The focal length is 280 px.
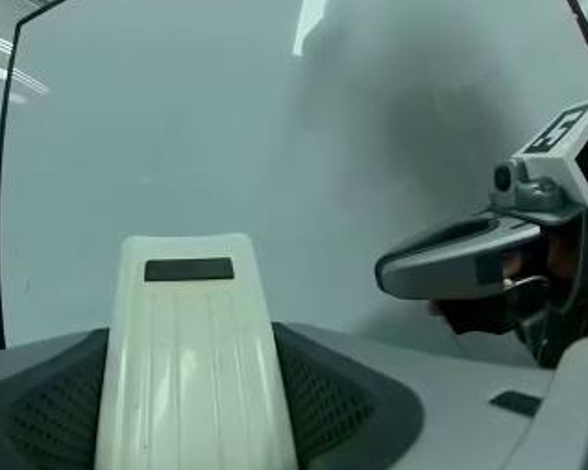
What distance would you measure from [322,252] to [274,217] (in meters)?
0.07

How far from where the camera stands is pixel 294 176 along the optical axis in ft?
1.17

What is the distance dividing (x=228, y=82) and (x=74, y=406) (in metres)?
0.39

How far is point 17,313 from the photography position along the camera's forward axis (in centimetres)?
37.2

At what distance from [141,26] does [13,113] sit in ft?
1.17

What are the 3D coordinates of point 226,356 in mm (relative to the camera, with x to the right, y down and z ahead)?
(-18, 37, 82)

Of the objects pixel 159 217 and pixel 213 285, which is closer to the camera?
pixel 213 285

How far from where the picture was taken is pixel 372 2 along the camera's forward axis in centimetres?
33.9

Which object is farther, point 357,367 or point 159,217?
point 159,217

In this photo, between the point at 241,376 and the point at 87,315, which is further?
the point at 87,315

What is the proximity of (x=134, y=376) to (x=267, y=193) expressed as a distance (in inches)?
11.88

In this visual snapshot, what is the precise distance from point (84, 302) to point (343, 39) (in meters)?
0.56

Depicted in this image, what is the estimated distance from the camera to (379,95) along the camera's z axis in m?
0.35

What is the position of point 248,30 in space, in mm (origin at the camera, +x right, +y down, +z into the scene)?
(-45, -293, 341)

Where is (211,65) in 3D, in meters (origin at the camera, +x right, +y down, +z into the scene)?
(-0.104, -0.245, 0.346)

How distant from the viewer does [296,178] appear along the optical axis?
356 mm

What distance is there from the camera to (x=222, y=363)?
8.1 cm

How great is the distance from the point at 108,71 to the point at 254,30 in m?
0.26

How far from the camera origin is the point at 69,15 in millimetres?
339

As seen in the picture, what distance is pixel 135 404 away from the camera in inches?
2.68

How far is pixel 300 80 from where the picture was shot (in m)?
0.35
